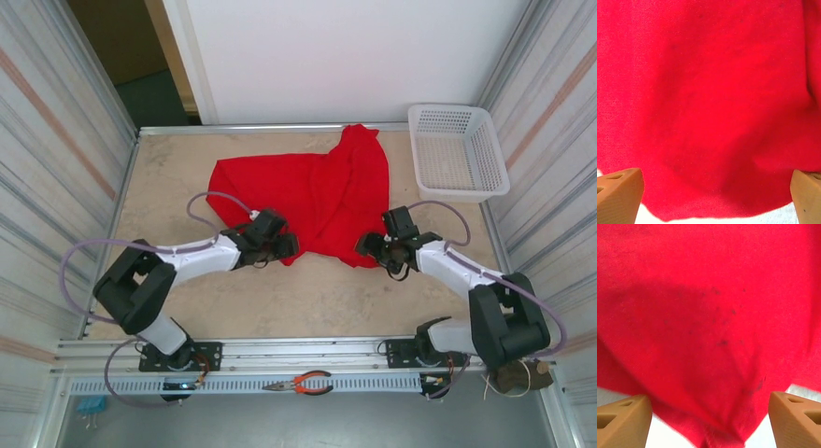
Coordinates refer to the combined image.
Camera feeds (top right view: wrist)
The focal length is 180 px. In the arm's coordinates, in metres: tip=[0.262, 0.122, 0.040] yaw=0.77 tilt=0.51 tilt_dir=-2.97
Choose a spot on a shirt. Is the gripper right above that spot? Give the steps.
Shirt: pixel (707, 102)
Spot straight below the gripper: (726, 166)
Offset right in the image ≈ -0.015 m
Offset up in the image ≈ 0.036 m
Image right, in the arm's axes = (cos(yaw), sin(yaw)) = (cos(0.77), sin(0.77)) = (0.718, 0.696)
Image up, in the arm's axes = (-sin(yaw), cos(yaw)) = (-0.696, 0.718)
Move = offset right * image right + offset up * image up = -0.015 * (0.718, 0.696) + 0.036 * (-0.696, 0.718) = (-0.036, 0.015) m
Goal = tip + move = (0.262, 0.122) + (-0.036, 0.015) = (0.226, 0.137) m
Length of the move = sqrt((-0.036)^2 + 0.015^2) = 0.039 m
Lined up (within 0.02 m)? 0.039 >= 0.02, so no
